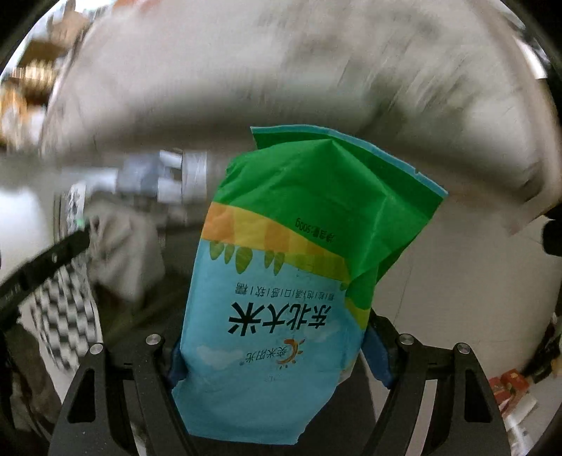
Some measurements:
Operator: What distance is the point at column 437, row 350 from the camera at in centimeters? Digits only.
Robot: 6.3
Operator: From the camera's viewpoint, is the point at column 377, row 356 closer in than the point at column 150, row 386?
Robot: Nope.
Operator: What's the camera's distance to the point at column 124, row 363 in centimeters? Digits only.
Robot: 5.6
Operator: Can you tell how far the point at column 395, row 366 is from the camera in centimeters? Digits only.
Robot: 6.1
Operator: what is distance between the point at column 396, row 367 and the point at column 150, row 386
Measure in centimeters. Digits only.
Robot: 8.3
